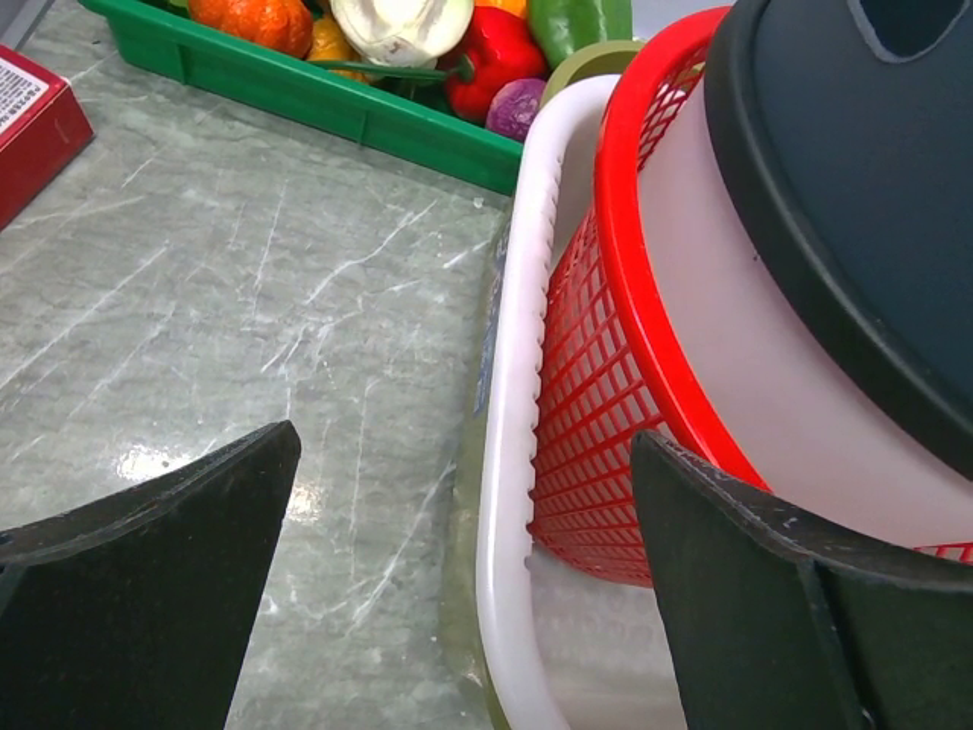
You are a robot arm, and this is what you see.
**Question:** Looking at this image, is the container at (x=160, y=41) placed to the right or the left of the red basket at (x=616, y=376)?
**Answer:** left

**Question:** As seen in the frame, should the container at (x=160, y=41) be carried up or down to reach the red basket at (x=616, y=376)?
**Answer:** down

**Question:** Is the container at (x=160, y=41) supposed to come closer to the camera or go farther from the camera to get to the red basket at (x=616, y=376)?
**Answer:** closer

